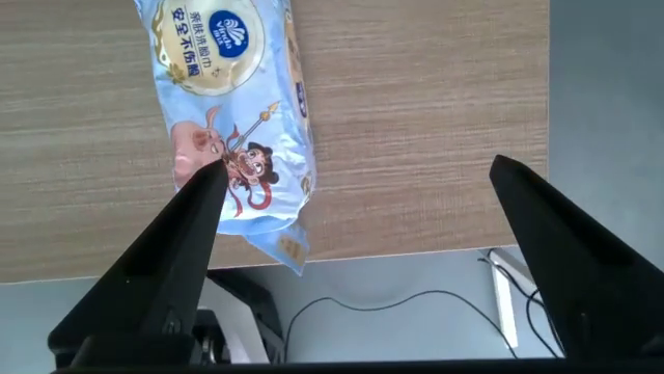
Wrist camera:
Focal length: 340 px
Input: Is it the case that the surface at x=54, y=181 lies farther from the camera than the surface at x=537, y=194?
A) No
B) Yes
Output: B
